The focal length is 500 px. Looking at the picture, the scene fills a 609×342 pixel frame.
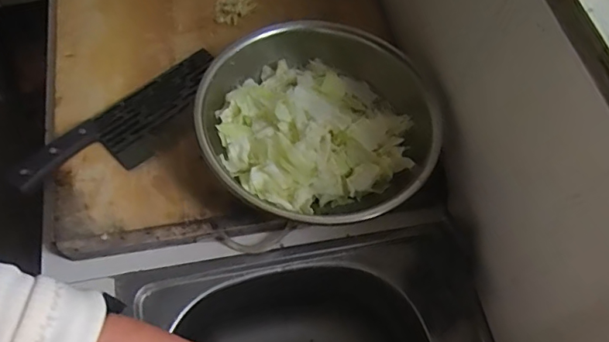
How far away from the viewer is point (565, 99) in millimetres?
580

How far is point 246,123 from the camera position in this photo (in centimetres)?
62.5

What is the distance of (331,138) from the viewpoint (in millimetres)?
608

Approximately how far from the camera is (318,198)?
613 millimetres

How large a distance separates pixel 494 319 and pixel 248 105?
38.8 centimetres

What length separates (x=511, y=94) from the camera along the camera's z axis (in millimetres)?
632

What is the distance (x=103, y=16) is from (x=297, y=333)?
0.567 m

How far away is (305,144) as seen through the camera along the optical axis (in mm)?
584

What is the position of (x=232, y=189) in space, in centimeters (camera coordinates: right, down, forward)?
(-7.9, 2.0, 55.0)

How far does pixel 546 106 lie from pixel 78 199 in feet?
1.880

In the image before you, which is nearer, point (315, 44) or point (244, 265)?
point (244, 265)

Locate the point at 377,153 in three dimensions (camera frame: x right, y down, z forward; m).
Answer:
(0.091, -0.021, 0.616)

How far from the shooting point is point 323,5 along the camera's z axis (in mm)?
831

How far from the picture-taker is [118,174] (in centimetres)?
62.4

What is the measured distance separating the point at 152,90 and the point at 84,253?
9.56 inches

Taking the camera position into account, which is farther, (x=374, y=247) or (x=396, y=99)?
(x=396, y=99)

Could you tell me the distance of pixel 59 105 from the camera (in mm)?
672

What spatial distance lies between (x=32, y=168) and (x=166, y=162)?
156 millimetres

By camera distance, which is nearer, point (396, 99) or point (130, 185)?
point (130, 185)

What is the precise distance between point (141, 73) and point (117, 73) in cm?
3.5

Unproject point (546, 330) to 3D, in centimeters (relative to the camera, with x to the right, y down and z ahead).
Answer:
(24.5, 16.1, 49.5)

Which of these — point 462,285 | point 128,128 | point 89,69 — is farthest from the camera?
point 89,69

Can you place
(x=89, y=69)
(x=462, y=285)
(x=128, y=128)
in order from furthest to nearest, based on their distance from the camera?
(x=89, y=69) → (x=128, y=128) → (x=462, y=285)
